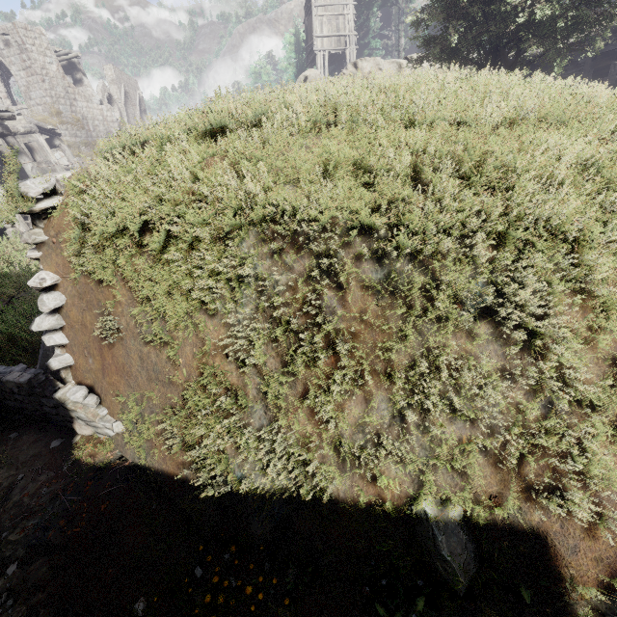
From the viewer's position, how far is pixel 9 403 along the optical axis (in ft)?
14.4

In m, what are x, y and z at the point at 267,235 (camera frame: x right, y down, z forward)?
(-0.37, -0.65, 2.77)

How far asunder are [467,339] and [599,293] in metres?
0.93

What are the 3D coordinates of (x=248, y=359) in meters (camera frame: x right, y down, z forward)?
(-0.55, 0.46, 2.82)

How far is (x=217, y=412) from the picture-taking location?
286cm

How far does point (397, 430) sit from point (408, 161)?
7.22ft

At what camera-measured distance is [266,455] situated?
2740mm

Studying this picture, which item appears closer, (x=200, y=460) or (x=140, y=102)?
(x=200, y=460)

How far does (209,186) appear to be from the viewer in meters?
2.70

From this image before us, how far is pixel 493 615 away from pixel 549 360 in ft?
5.67

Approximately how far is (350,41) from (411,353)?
32.3 m

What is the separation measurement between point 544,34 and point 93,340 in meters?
14.7

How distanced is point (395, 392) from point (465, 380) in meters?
0.54

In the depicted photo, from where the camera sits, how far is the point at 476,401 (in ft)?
7.73

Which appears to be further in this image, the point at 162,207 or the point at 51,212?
the point at 51,212

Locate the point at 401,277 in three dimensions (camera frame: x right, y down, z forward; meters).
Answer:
(0.76, -0.26, 2.52)

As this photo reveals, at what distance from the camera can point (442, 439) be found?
236 centimetres

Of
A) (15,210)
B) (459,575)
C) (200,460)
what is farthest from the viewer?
(15,210)

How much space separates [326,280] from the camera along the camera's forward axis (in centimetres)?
247

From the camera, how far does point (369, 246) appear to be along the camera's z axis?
8.45 ft

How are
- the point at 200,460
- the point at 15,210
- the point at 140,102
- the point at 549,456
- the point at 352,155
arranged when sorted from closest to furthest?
the point at 549,456 → the point at 352,155 → the point at 200,460 → the point at 15,210 → the point at 140,102

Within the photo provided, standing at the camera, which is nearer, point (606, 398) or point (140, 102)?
point (606, 398)

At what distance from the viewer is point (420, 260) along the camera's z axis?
250cm
